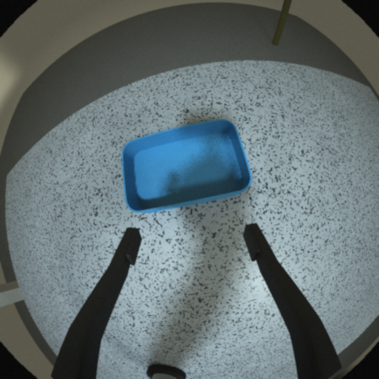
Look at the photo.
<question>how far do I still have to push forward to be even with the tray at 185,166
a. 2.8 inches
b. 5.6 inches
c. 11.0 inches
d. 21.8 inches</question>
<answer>b</answer>
